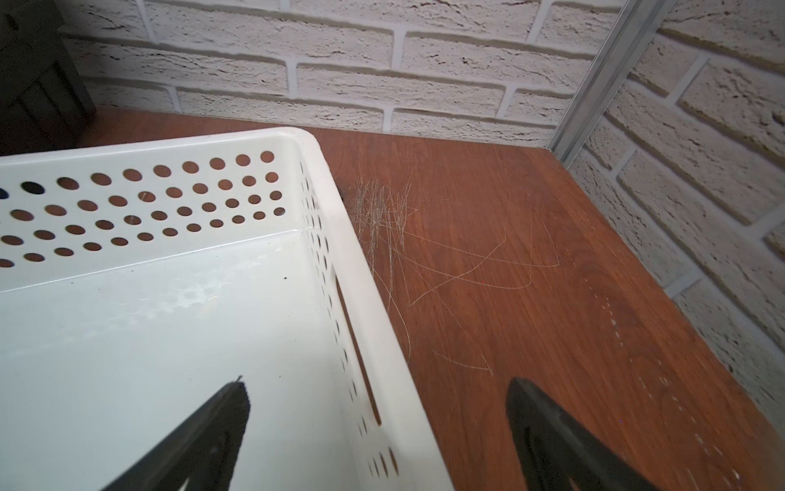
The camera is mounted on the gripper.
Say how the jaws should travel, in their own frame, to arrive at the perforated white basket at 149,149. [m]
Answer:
left by 0.150 meters / up by 0.058 meters / forward by 0.121 meters
